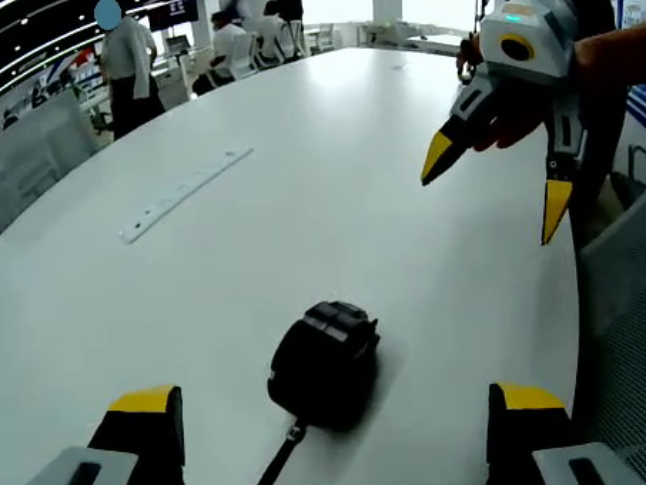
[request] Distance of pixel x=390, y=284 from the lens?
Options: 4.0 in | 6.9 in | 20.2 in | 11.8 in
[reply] 11.8 in
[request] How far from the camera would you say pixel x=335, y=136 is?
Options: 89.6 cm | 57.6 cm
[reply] 57.6 cm
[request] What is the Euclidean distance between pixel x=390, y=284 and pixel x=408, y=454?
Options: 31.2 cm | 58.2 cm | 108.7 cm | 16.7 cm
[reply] 16.7 cm
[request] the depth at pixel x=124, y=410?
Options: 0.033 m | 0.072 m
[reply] 0.072 m
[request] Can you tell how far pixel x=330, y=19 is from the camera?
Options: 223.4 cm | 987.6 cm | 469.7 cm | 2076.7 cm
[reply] 469.7 cm
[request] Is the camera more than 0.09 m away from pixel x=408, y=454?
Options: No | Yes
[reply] Yes
